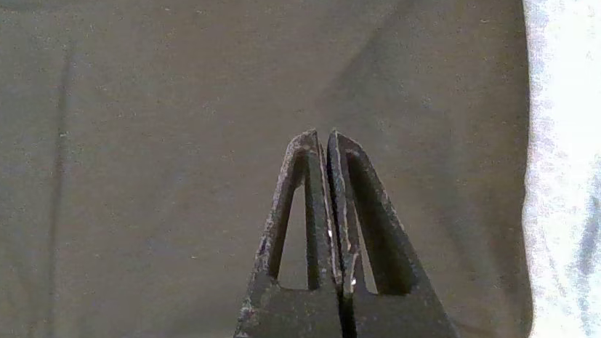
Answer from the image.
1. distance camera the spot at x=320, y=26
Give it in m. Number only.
0.185
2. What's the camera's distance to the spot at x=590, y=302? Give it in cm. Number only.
20.0
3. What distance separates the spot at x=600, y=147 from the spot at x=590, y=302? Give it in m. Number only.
0.066
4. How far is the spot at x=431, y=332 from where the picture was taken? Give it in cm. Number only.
7.5
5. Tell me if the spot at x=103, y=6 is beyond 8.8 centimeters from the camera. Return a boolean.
true
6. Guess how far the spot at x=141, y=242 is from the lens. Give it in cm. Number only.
21.2
